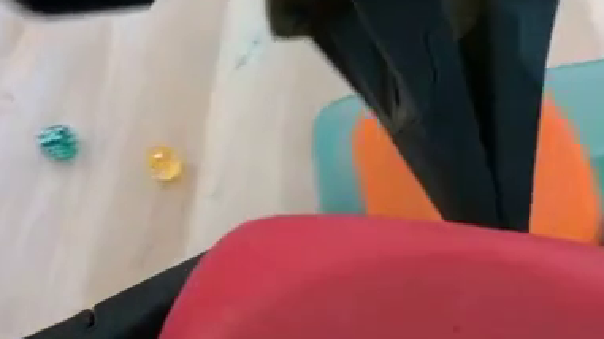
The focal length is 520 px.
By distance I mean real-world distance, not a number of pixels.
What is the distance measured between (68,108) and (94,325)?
298mm

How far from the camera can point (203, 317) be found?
0.071 metres

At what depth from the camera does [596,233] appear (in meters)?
0.157

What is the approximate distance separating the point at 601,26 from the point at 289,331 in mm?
337

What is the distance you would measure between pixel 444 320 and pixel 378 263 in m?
0.012

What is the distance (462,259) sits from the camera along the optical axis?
68 millimetres

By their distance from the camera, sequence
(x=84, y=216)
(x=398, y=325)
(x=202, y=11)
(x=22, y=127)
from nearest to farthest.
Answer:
(x=398, y=325)
(x=84, y=216)
(x=22, y=127)
(x=202, y=11)

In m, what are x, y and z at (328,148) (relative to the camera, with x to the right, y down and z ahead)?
(0.016, -0.012, 0.295)

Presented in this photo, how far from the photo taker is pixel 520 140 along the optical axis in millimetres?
106

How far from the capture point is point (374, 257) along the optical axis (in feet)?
0.230

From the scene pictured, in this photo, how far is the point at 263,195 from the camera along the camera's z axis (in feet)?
0.934

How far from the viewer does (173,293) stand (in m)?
0.084

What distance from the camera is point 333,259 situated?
0.071 meters

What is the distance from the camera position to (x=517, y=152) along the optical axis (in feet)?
0.350

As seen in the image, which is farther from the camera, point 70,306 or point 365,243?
point 70,306

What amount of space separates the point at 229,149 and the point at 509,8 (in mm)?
224

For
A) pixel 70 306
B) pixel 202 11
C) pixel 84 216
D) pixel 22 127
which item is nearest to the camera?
pixel 70 306

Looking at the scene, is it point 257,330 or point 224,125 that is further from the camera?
point 224,125

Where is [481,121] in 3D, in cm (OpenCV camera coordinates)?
(3.9, -1.0, 10.6)

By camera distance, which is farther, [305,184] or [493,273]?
[305,184]

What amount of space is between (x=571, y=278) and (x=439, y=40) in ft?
0.173

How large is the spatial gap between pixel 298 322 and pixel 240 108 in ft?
0.863

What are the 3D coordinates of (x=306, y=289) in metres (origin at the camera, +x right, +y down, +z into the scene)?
(0.001, 0.016, 0.069)
